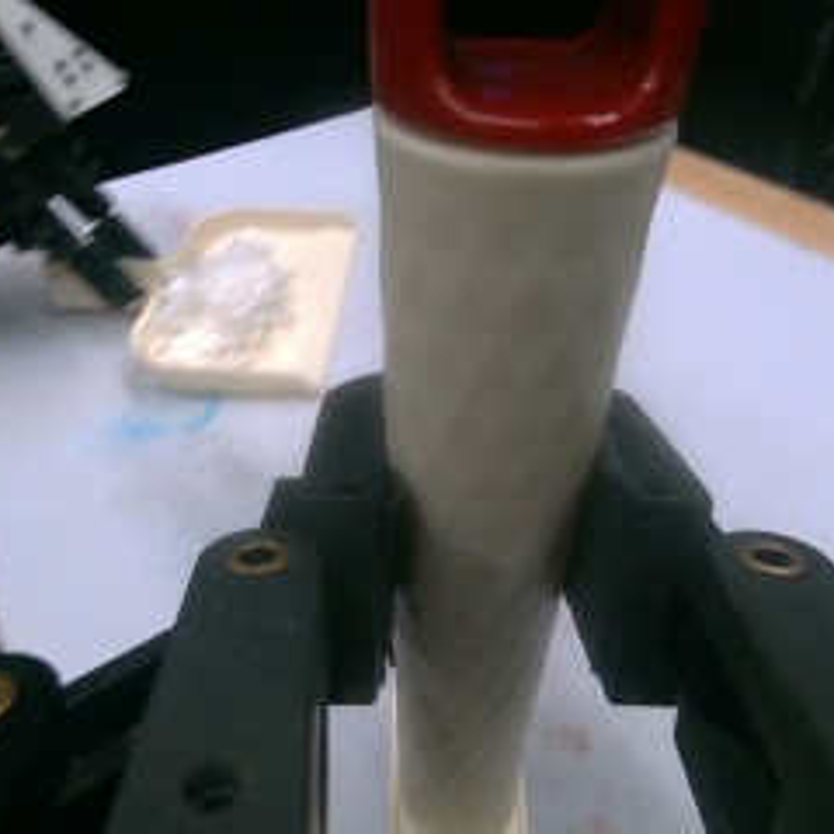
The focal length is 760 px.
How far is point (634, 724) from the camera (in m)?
0.251
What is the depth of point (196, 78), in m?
1.193
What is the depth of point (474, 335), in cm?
7.0
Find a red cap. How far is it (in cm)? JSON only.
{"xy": [578, 95], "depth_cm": 6.0}
